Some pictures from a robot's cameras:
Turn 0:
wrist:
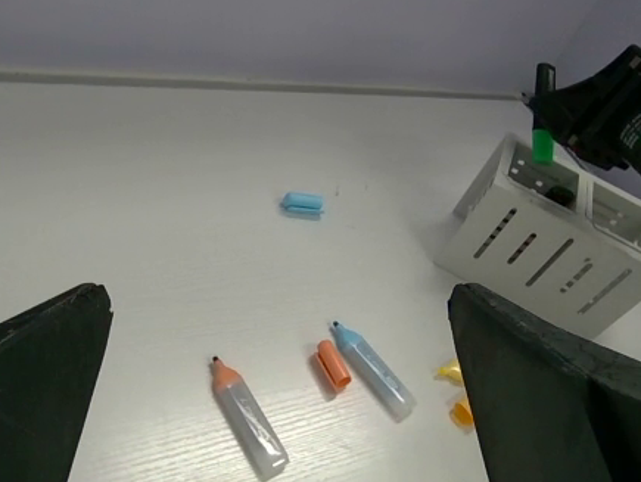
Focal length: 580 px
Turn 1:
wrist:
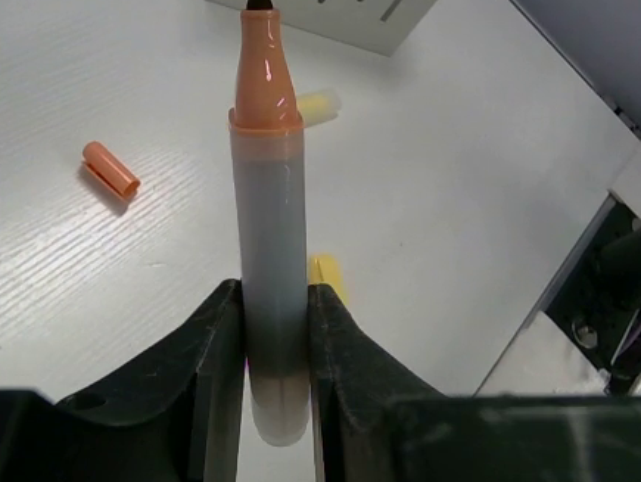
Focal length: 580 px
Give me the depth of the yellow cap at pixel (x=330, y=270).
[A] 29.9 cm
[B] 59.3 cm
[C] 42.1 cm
[C] 42.1 cm
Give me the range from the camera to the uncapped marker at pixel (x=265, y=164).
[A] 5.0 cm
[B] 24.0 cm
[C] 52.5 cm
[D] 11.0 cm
[D] 11.0 cm
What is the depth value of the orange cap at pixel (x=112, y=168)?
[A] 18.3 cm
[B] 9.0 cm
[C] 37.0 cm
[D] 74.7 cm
[C] 37.0 cm
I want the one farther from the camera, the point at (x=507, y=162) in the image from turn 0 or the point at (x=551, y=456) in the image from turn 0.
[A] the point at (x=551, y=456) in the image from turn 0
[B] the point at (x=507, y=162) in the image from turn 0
[B] the point at (x=507, y=162) in the image from turn 0
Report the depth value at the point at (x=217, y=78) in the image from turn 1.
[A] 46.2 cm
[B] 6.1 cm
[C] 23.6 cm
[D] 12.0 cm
[A] 46.2 cm
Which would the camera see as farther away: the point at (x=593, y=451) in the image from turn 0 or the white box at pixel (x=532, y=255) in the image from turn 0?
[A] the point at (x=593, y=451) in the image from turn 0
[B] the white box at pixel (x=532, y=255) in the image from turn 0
[B] the white box at pixel (x=532, y=255) in the image from turn 0
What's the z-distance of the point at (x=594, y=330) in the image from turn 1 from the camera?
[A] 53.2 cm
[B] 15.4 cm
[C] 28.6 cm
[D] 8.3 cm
[A] 53.2 cm
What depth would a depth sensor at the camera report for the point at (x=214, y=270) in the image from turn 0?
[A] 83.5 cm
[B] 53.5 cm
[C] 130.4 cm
[B] 53.5 cm
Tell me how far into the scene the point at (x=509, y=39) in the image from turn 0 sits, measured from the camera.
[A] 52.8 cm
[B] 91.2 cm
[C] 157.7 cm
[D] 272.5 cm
[B] 91.2 cm
